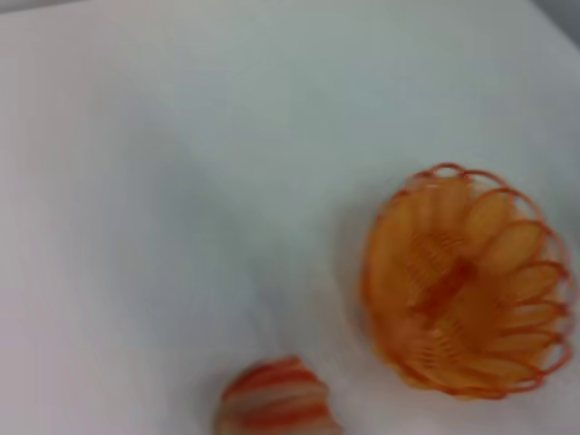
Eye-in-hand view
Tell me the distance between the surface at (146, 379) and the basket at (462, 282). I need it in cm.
22.5cm

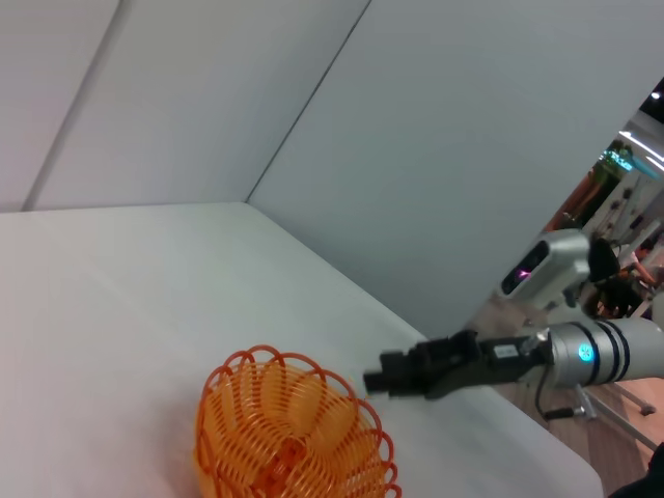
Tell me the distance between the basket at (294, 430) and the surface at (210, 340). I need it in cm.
11.6cm

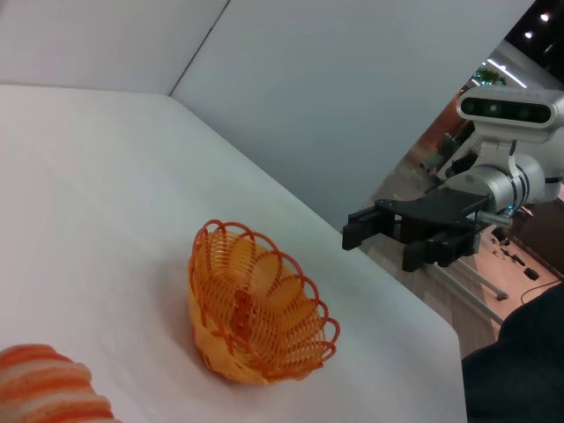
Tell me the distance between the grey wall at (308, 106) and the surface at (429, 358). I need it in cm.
40.1cm

